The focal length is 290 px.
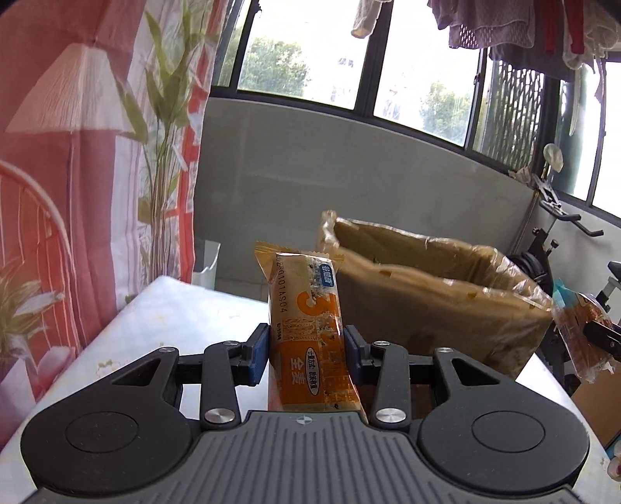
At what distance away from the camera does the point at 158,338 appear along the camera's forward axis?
16.01 inches

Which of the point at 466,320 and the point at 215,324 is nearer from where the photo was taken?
the point at 466,320

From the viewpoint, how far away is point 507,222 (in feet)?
5.40

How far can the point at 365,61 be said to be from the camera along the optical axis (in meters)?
1.33

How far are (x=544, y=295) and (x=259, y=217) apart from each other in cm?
137.1

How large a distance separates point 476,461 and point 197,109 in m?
0.80

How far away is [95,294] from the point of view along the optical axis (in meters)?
0.40

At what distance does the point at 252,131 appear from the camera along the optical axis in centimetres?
132.0

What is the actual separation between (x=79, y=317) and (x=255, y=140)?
1208 millimetres

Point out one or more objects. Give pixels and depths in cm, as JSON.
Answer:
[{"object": "open cardboard box", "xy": [434, 302], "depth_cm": 24.1}, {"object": "pink curtain", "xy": [77, 175], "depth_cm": 29.6}, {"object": "orange snack bar packet", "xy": [306, 317], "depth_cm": 13.2}]

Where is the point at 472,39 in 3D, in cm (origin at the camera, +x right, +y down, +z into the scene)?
(80.0, -106.9, 90.2)

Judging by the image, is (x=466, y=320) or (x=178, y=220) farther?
(x=178, y=220)

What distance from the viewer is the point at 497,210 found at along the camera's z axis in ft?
5.27

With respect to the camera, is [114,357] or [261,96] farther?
[261,96]

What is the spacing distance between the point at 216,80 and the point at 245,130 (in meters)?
0.40

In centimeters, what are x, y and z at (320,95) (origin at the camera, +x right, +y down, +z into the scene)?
(8.3, -92.1, 140.8)

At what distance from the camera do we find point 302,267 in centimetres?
14.5

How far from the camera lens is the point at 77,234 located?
1.074 feet
